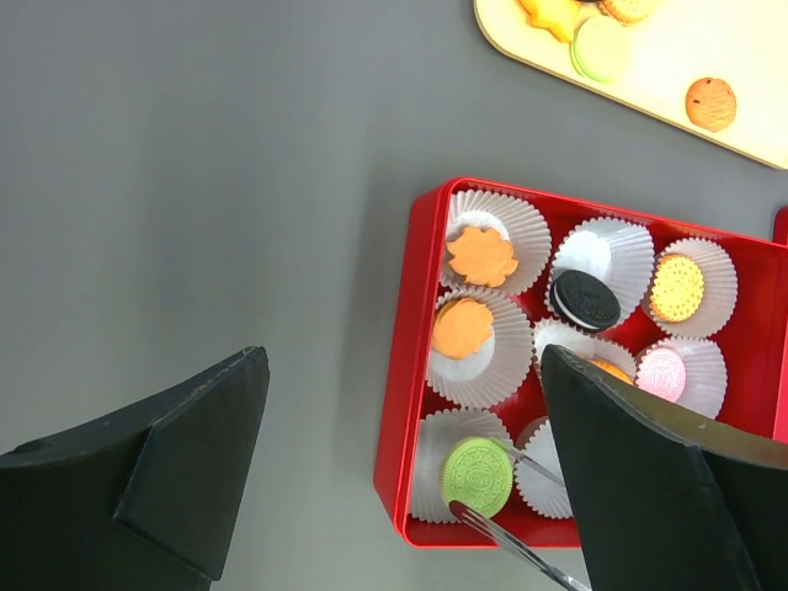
The red box seen at <751, 341> sits toward which compass direction, west or east, if this photo was taken with the camera level and looking south?
West

Swinging the camera left or right: which one points it more at the tray seen at <727, 40>?
Right

